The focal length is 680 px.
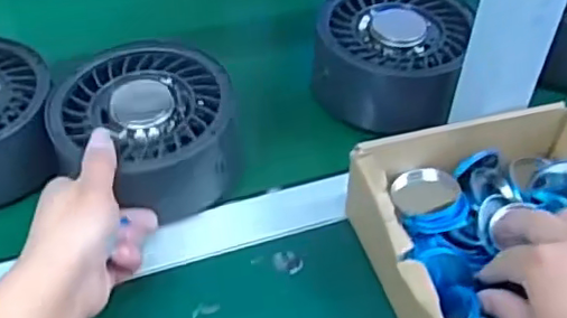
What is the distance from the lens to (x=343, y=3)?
61.6 cm

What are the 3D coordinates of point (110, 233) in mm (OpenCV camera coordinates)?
(-107, 46, 413)

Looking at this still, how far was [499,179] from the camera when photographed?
0.529 m

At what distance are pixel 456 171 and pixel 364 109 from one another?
0.126 meters

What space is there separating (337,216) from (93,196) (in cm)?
19.2

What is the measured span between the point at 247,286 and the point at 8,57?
0.906ft

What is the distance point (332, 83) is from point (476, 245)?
18.6 centimetres

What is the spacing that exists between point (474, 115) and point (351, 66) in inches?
4.21

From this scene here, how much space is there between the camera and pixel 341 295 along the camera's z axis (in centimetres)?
47.4

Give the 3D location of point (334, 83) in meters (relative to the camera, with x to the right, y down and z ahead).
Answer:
(0.042, -0.064, 0.581)

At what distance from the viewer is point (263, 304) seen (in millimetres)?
469

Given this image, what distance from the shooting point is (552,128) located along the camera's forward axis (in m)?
0.522

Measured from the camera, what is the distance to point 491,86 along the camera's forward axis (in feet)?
1.626

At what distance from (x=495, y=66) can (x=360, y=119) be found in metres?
0.157

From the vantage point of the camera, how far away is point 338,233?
0.509 metres

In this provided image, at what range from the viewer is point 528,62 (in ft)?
1.585

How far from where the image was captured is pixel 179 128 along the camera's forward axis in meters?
0.491

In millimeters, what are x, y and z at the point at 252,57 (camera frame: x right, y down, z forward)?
(-43, -136, 917)
